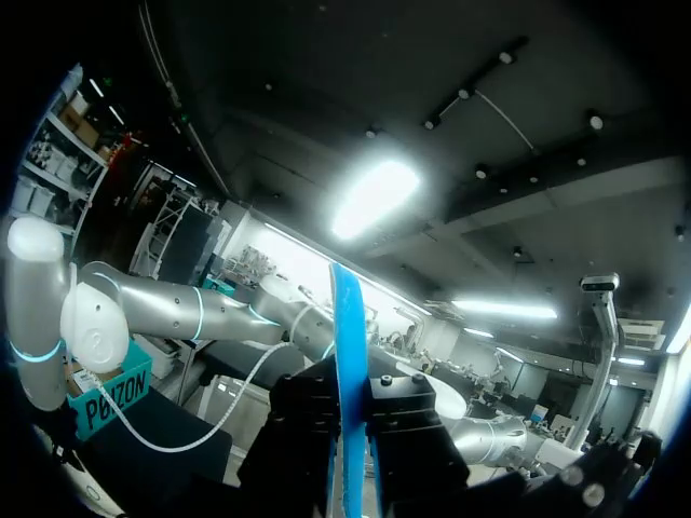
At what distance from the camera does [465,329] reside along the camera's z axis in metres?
4.784

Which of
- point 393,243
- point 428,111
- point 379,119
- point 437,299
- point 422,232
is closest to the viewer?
point 428,111

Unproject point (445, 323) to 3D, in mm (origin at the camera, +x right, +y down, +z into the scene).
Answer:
(2179, 1326, 4948)

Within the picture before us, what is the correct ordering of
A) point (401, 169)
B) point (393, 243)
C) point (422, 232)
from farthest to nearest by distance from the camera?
point (393, 243)
point (422, 232)
point (401, 169)

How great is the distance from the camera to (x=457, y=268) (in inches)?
127.30

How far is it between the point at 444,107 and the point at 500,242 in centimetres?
175.4

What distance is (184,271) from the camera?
61.35 inches

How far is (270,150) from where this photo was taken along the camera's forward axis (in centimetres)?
247.4

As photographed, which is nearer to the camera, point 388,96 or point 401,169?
point 388,96

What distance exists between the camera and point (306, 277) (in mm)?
4396

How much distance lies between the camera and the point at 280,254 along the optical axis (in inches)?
171.94

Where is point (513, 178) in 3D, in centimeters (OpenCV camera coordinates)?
(131.5, -72.2, 142.4)

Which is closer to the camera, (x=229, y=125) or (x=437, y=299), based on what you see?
(x=229, y=125)

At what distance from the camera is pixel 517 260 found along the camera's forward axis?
239.3cm

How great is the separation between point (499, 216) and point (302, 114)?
6.718ft

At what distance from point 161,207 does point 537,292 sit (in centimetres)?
670.5

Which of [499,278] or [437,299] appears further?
[437,299]

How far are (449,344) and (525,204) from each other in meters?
4.279

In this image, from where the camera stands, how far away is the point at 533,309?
7.960 ft

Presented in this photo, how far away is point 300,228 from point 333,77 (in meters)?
3.195

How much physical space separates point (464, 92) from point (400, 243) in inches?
90.16

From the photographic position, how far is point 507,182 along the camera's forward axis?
1.483 meters

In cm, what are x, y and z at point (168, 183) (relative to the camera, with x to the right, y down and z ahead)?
(-358.3, -161.8, 315.4)
